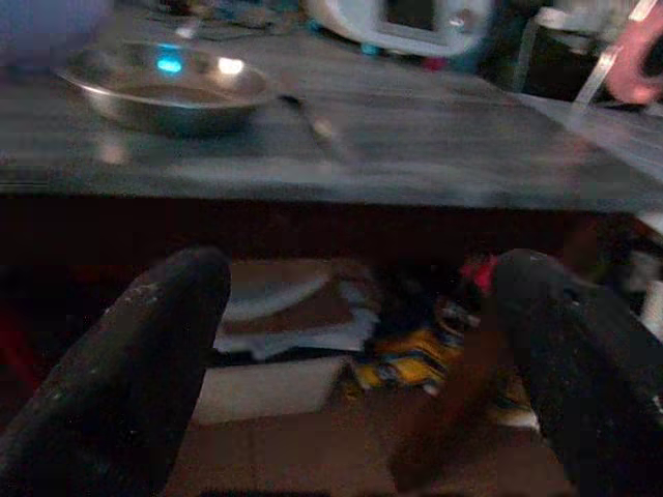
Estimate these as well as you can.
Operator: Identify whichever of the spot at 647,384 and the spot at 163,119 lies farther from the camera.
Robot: spot at 163,119
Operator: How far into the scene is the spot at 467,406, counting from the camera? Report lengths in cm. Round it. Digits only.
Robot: 64
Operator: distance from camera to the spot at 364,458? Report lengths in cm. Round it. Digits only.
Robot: 86
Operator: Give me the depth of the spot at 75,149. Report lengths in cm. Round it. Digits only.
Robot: 25
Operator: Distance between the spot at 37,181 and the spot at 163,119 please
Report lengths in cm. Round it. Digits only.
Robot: 8
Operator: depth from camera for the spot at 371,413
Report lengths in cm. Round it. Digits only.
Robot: 93
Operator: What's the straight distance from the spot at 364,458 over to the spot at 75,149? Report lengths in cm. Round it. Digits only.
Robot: 81
